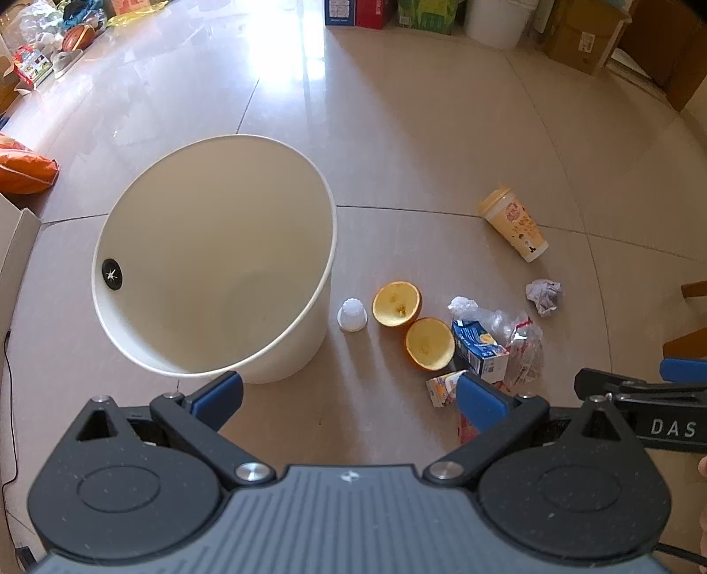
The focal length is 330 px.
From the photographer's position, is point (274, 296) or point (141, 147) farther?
point (141, 147)

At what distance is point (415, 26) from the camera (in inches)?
33.84

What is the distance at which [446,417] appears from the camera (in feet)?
1.528

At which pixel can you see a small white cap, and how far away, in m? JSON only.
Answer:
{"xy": [352, 314], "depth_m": 0.502}

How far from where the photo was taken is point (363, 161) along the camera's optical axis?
2.046 ft

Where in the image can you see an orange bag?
(22, 169)

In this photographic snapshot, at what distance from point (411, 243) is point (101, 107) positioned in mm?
1097

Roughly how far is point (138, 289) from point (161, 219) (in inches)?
3.39

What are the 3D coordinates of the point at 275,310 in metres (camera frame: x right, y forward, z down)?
(-0.117, 0.508, 0.026)

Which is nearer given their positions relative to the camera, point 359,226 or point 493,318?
point 493,318

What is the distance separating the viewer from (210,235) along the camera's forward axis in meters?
0.412

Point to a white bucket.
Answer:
(496,20)

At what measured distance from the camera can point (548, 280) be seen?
1.788 feet

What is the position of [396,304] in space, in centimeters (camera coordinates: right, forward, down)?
(6.6, 48.2, 1.6)

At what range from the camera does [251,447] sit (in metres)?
0.444

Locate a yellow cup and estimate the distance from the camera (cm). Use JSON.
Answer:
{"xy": [515, 225], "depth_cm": 52.8}

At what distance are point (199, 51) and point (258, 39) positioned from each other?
21.1cm

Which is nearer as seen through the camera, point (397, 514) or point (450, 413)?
point (397, 514)

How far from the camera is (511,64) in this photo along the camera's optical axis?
2.673 feet

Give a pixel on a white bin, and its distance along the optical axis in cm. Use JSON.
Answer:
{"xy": [212, 265], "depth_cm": 45.5}

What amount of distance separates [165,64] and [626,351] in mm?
1547

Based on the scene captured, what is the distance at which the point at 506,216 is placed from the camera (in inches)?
20.97

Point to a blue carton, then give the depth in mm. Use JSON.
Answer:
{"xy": [480, 348], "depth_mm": 427}
